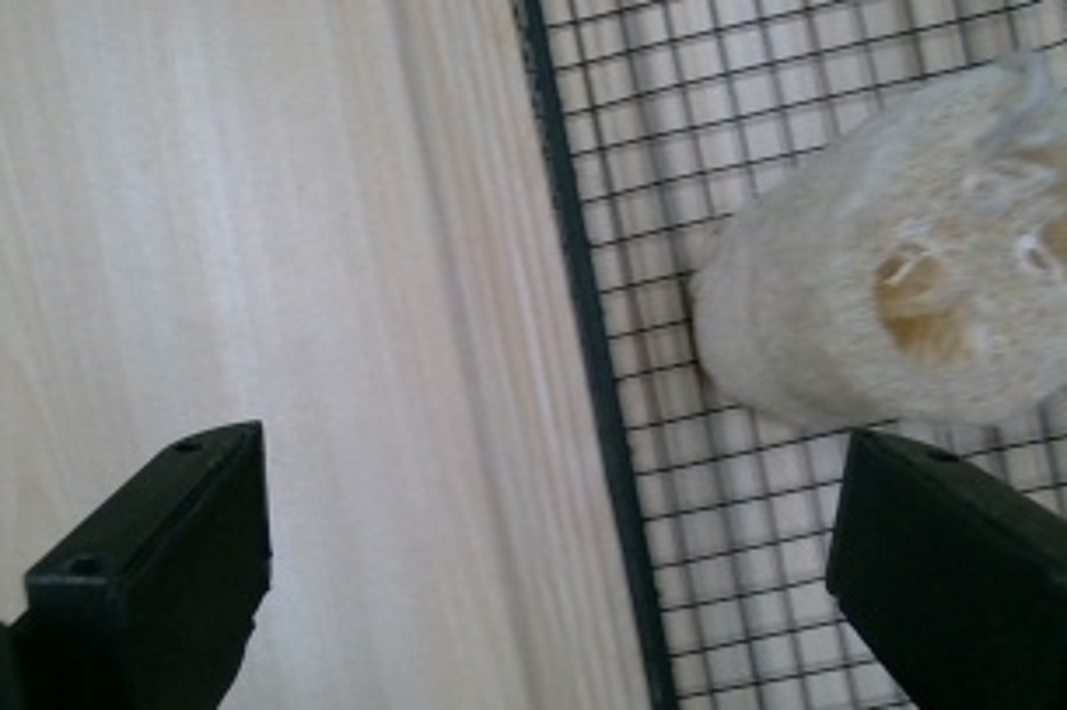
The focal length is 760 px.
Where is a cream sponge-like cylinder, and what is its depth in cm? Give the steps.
Pixel: (914, 288)
Edge pixels: (843, 139), (1023, 409)
Apparent span = sqrt((1023 - 843)**2 + (409 - 139)**2) = 324 px
Real span ~ 6.0 cm
Distance from the camera = focal length * real span / apparent span = 760 * 6.0 / 324 = 14.1 cm
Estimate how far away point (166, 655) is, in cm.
7.0
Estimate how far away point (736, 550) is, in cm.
21.6
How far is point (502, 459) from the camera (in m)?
0.221
